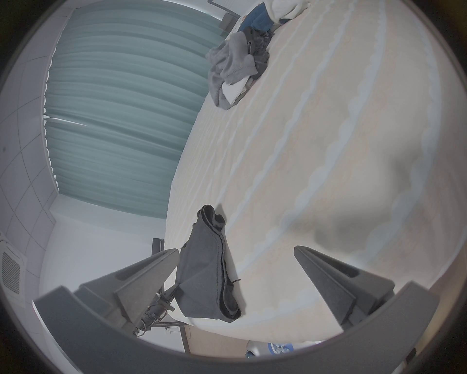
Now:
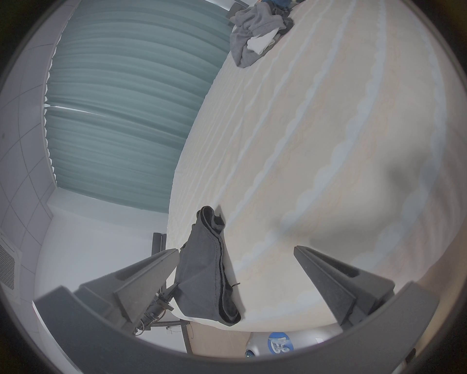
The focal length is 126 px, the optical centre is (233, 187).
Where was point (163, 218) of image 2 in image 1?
[161, 223]
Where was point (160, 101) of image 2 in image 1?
[156, 115]
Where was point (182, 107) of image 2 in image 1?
[177, 121]
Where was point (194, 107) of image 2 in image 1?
[189, 121]
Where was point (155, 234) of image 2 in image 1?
[154, 239]
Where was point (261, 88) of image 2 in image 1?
[226, 155]
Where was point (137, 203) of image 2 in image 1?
[137, 210]
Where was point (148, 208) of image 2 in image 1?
[147, 214]
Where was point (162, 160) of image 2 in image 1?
[160, 171]
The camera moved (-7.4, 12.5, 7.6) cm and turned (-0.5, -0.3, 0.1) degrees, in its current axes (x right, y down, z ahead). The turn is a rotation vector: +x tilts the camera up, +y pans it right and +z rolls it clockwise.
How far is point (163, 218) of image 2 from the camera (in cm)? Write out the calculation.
Same point in image 1: (161, 223)
Lens distortion: too large to triangulate
Depth by eye ≈ 228.1 cm
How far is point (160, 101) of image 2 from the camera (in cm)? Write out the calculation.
Same point in image 1: (156, 115)
Lens distortion: too large to triangulate
Depth by eye ≈ 113.8 cm
